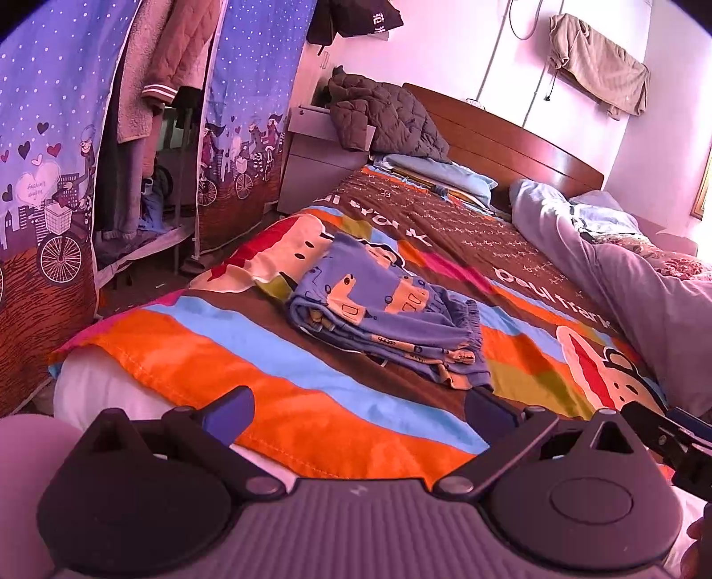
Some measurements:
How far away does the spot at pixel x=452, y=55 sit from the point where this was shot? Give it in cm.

157.4 cm

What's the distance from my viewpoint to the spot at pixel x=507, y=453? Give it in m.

0.071 m

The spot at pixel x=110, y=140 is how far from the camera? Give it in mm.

468 mm

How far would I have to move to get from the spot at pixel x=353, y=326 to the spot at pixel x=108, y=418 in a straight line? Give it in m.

0.248 m

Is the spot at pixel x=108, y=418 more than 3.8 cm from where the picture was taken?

Yes

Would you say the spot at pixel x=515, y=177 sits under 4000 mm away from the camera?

Yes

